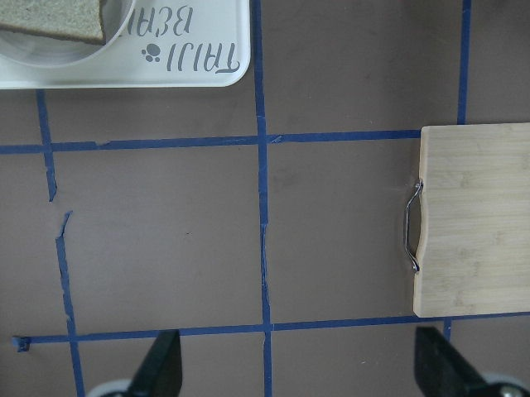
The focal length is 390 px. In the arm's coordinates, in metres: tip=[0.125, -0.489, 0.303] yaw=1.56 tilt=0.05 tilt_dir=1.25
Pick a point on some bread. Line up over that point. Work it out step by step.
Bread: pixel (63, 20)
Where the gripper would land: (264, 214)
Gap right in the picture: about -0.192 m
Gap up in the picture: about 0.208 m
Picture right, in the arm's axes = (cos(yaw), sin(yaw)) = (cos(1.56), sin(1.56)) = (0.011, 1.000)
Picture up, in the arm's axes = (-sin(yaw), cos(yaw)) = (-1.000, 0.011)
Move = gap right * picture right + gap up * picture up = -0.192 * (0.011, 1.000) + 0.208 * (-1.000, 0.011) = (-0.210, -0.190) m
Goal = tip + move = (0.125, -0.489) + (-0.210, -0.190) = (-0.085, -0.679) m
Length of the move = sqrt((-0.210)^2 + (-0.190)^2) = 0.283 m
Lined up before moving (within 0.02 m)? 0.283 >= 0.02, so no
